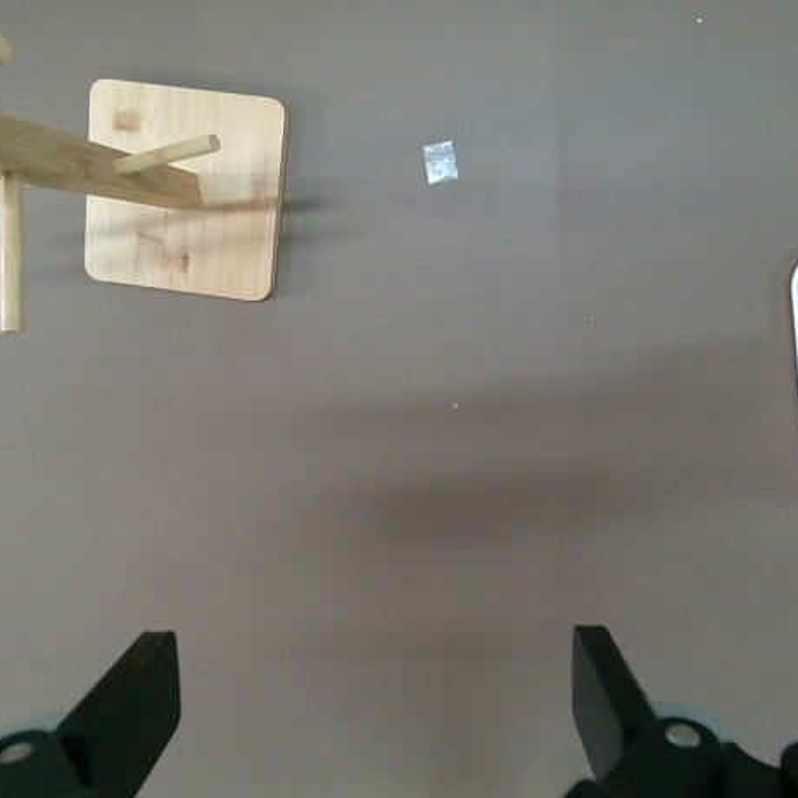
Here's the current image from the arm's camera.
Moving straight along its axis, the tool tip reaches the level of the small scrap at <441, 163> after 15.0 inches.
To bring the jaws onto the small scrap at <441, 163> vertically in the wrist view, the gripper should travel 8.2 inches up.
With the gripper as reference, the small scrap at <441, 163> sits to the right.
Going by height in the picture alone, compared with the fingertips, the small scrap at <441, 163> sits higher.
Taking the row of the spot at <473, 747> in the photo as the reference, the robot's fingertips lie above it.
